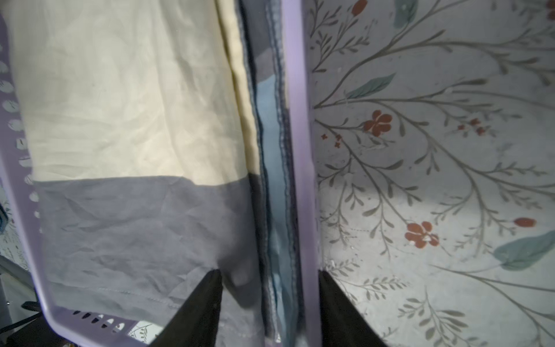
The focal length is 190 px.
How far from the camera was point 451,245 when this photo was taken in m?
0.126

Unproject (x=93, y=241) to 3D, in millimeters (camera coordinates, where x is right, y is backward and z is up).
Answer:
(-117, -129, -44)

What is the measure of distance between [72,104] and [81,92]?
1.1 cm

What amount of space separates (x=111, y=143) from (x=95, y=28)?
50mm

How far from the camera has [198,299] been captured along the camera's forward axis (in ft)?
0.240

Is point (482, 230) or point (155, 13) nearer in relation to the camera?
point (155, 13)

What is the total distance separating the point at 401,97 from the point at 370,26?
4.5cm

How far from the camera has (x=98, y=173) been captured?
114 mm

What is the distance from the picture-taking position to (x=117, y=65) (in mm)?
91

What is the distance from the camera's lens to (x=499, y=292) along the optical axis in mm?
122

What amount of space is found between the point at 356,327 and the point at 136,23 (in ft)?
0.440

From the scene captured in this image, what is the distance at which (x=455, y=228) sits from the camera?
124mm

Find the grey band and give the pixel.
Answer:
(135, 234)

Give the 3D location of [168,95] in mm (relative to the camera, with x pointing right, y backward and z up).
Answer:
(-42, -81, 29)

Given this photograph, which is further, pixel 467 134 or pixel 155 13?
pixel 467 134

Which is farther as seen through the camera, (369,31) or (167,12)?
(369,31)

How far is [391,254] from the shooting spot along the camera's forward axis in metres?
0.140

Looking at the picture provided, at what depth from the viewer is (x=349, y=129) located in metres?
0.136
